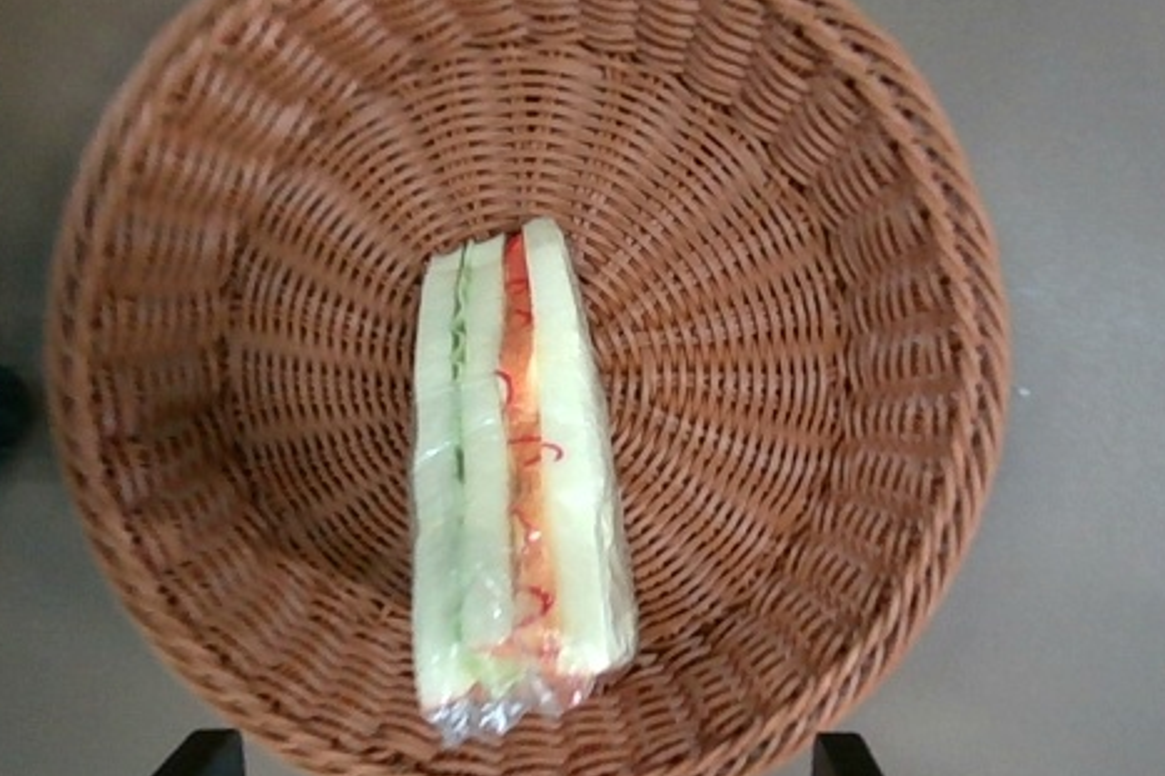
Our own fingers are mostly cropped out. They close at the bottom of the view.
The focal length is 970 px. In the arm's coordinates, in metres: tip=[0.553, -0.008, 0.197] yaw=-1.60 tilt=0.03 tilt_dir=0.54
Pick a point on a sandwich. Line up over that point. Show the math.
Sandwich: pixel (515, 500)
Going straight down, the gripper lands at: (562, 608)
Gap right in the image ≈ -0.013 m
Gap up in the image ≈ 0.024 m
Image right, in the arm's axes = (cos(yaw), sin(yaw)) = (cos(-1.60), sin(-1.60)) = (-0.029, -1.000)
Image up, in the arm's axes = (-sin(yaw), cos(yaw)) = (1.000, -0.029)
Move = gap right × image right + gap up × image up = -0.013 × (-0.029, -1.000) + 0.024 × (1.000, -0.029) = (0.024, 0.012) m
Target = tip + move = (0.553, -0.008) + (0.024, 0.012) = (0.577, 0.004) m
Length of the move = √(0.024² + 0.012²) = 0.027 m
Lined up to begin with (within 0.02 m)? 0.027 ≥ 0.02, so no
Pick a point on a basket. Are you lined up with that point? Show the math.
Basket: pixel (802, 200)
Going straight down, the gripper lands at: (562, 608)
Gap right in the image ≈ 0.077 m
Gap up in the image ≈ 0.107 m
Image right, in the arm's axes = (cos(yaw), sin(yaw)) = (cos(-1.60), sin(-1.60)) = (-0.029, -1.000)
Image up, in the arm's axes = (-sin(yaw), cos(yaw)) = (1.000, -0.029)
Move = gap right × image right + gap up × image up = 0.077 × (-0.029, -1.000) + 0.107 × (1.000, -0.029) = (0.105, -0.080) m
Target = tip + move = (0.553, -0.008) + (0.105, -0.080) = (0.658, -0.088) m
Length of the move = √(0.105² + (-0.080)²) = 0.132 m
Lined up (within 0.02 m)? 0.132 ≥ 0.02, so no
